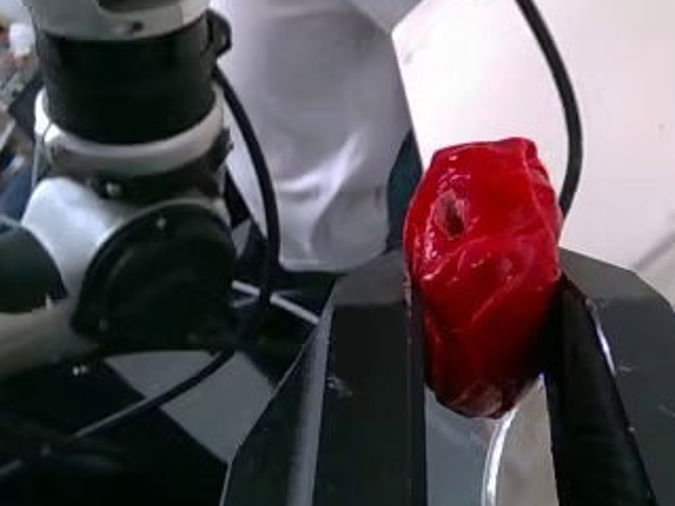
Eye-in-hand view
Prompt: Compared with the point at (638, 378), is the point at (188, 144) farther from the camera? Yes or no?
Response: Yes

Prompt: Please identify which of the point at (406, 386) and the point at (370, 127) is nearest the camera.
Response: The point at (406, 386), by the look of it.

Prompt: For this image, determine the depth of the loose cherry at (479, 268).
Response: I'd estimate 83 mm.

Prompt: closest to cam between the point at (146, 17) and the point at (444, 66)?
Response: The closer one is the point at (146, 17).

